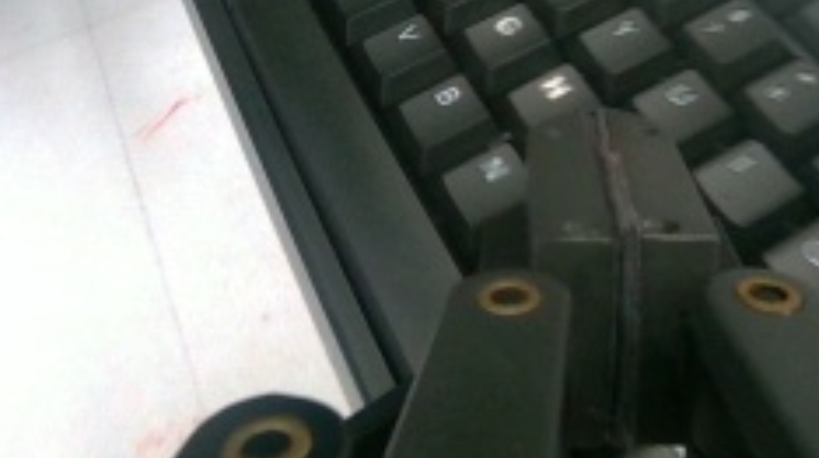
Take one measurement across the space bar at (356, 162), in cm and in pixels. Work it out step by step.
True size ~ 1.6 cm
Edge pixels: (310, 186), (388, 146)
Size in pixels = sqrt((388 - 310)**2 + (186 - 146)**2) = 88 px
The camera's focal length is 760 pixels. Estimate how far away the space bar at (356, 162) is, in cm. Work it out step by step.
Depth = focal length * true size / size in pixels = 760 * 1.6 / 88 = 13.8 cm
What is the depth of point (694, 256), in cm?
7.7
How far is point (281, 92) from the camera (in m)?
0.15
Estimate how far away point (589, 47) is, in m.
0.15
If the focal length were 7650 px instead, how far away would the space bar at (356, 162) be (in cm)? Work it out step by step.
Depth = focal length * true size / size in pixels = 7650 * 1.6 / 88 = 139.1 cm
